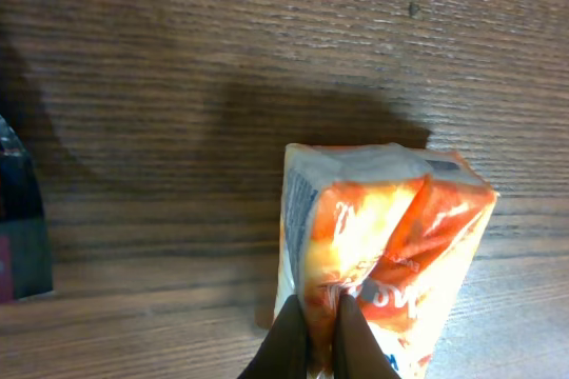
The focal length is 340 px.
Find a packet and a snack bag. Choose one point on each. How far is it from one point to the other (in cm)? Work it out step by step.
Packet: at (18, 259), depth ≈ 6.6 cm
Snack bag: at (388, 204), depth ≈ 7.4 cm
Gap in the image plane ≈ 7.4 cm
Depth gap = 7.4 - 6.6 = 0.8 cm
Distance = sqrt(gap in the image plane^2 + depth gap^2) = sqrt(7.4^2 + 0.8^2) = 7.4 cm
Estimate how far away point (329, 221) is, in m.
0.07
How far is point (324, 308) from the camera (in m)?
0.08
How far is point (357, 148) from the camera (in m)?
0.09
